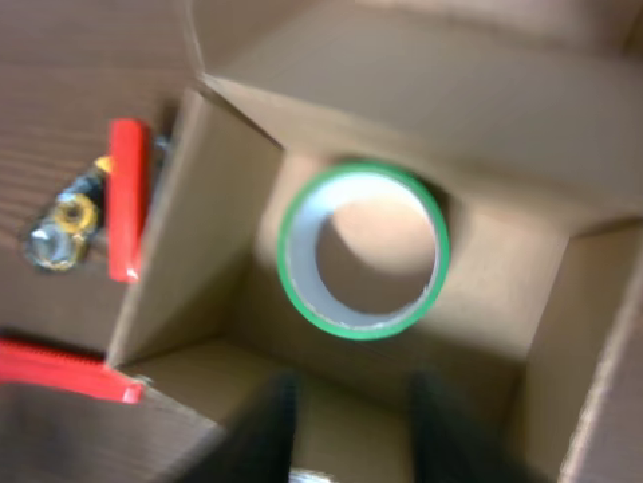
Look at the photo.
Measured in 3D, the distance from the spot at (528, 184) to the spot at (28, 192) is 35.1 cm.
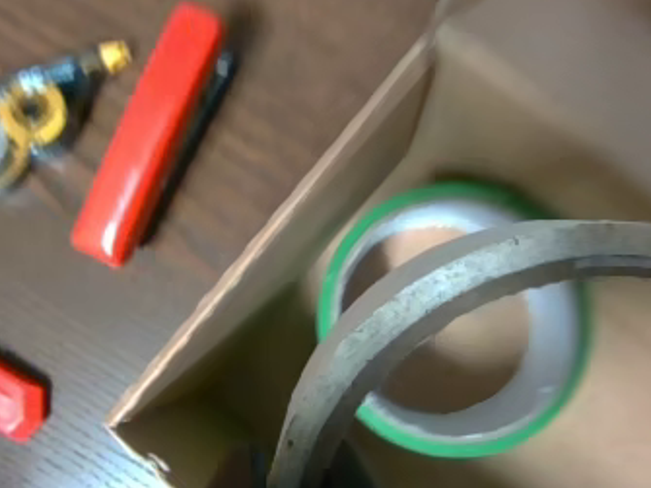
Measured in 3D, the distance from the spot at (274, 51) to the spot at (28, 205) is 12.6 cm.
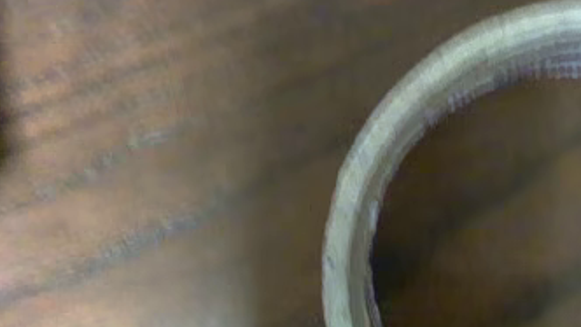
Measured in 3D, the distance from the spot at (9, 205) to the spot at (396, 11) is 8.9 cm.
